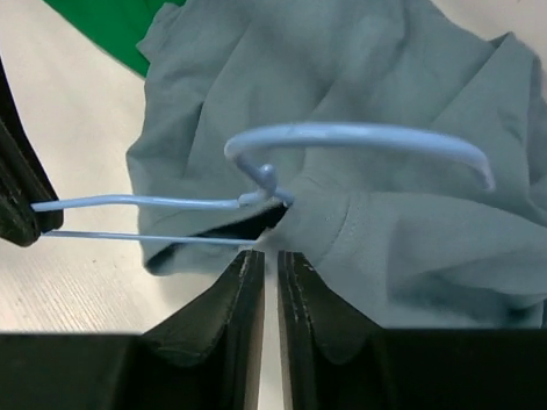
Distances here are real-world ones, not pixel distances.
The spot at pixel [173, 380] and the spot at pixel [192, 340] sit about 3 cm from each other.
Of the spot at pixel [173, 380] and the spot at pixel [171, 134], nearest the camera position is the spot at pixel [173, 380].
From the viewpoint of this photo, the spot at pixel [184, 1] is 44 cm away.
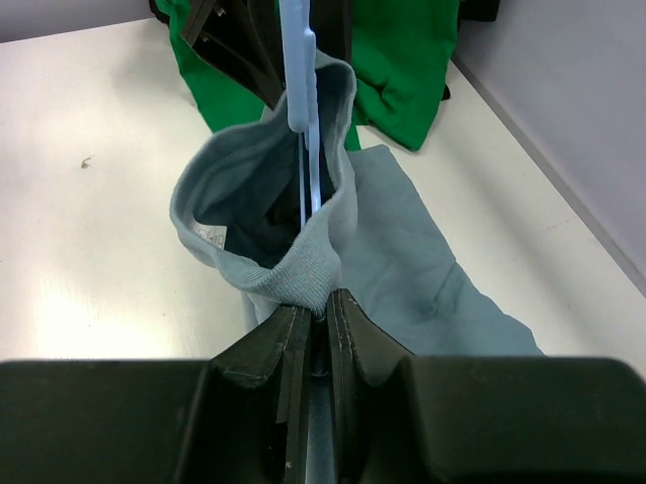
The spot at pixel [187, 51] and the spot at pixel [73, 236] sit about 28 cm from each other.
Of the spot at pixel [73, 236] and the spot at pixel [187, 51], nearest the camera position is the spot at pixel [73, 236].
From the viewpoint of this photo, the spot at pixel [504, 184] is 52 cm away.
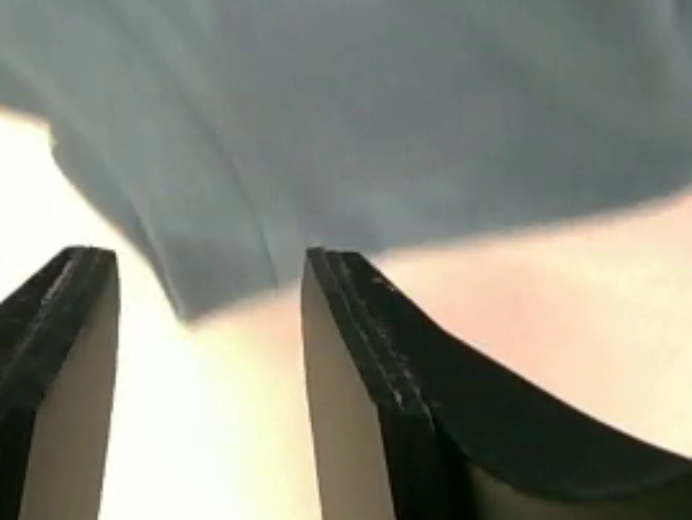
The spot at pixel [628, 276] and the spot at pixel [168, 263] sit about 10 cm from each other.
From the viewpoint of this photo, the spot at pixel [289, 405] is 24 cm away.
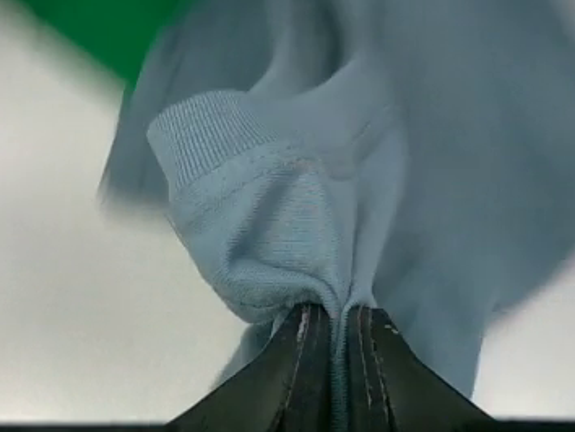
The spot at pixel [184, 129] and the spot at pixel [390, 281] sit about 23 cm from each other.
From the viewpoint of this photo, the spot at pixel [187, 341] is 40 cm away.
